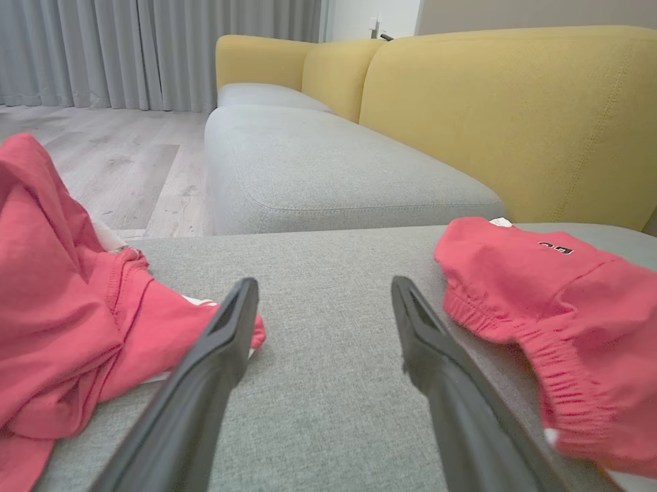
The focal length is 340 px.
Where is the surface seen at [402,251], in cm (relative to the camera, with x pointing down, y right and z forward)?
(0.6, 7.5, 33.7)

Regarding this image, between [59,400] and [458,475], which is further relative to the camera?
[59,400]

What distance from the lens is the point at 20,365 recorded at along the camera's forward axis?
0.443 ft

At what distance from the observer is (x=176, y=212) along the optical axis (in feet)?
4.024

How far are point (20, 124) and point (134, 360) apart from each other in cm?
297.9

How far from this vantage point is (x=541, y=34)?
72.3 centimetres

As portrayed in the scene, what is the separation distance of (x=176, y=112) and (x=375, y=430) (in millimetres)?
3490

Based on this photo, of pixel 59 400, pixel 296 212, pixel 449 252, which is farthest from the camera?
pixel 296 212

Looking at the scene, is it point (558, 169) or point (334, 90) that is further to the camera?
point (334, 90)

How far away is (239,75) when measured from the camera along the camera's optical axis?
2518mm

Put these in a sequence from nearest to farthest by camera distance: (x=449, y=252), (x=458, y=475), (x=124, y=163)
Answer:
1. (x=458, y=475)
2. (x=449, y=252)
3. (x=124, y=163)

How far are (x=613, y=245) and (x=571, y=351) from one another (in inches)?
14.72

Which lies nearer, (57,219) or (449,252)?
(57,219)

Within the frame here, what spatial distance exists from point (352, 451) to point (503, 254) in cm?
16.0

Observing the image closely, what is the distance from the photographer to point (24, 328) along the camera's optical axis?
0.467 ft

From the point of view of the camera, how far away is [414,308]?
0.292 feet

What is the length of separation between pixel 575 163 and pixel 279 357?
69.4 cm

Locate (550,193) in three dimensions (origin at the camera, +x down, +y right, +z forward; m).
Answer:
(-0.104, 0.443, 0.669)

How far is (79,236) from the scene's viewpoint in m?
0.234

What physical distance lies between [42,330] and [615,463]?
0.265m

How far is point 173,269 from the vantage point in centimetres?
27.2

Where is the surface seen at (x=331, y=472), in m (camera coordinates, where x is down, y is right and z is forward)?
(0.099, 0.002, 0.139)

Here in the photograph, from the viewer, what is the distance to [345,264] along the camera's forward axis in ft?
0.988
